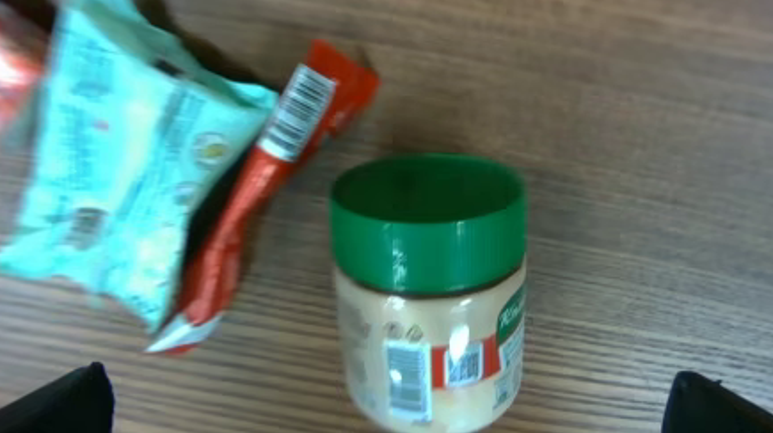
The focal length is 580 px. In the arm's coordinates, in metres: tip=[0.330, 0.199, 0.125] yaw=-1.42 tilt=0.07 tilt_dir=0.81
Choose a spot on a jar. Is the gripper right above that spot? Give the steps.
Jar: at (425, 208)
Going straight down, the gripper lands at: (400, 205)
Gap right in the picture ≈ 0.007 m
Gap up in the picture ≈ 0.000 m
Picture right, in the arm's axes = (cos(yaw), sin(yaw)) = (cos(-1.42), sin(-1.42)) = (0.150, -0.989)
Picture up, in the arm's axes = (-sin(yaw), cos(yaw)) = (0.989, 0.150)
Move = gap right × picture right + gap up × picture up = 0.007 × (0.150, -0.989) + 0.000 × (0.989, 0.150) = (0.001, -0.007) m
Target = tip + move = (0.330, 0.199) + (0.001, -0.007) = (0.331, 0.192) m
Length of the move = √(0.001² + (-0.007)²) = 0.007 m
Lined up (within 0.02 m)? 0.007 < 0.02, so yes
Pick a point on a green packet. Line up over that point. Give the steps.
Green packet: at (150, 123)
Going straight down, the gripper lands at: (400, 205)
Gap right in the picture ≈ -0.082 m
Gap up in the picture ≈ 0.019 m
Picture right, in the arm's axes = (cos(yaw), sin(yaw)) = (cos(-1.42), sin(-1.42)) = (0.150, -0.989)
Picture up, in the arm's axes = (-sin(yaw), cos(yaw)) = (0.989, 0.150)
Move = gap right × picture right + gap up × picture up = -0.082 × (0.150, -0.989) + 0.019 × (0.989, 0.150) = (0.006, 0.084) m
Target = tip + move = (0.330, 0.199) + (0.006, 0.084) = (0.336, 0.283) m
Length of the move = √(0.006² + 0.084²) = 0.084 m
Lined up already (within 0.02 m)? 0.084 ≥ 0.02, so no
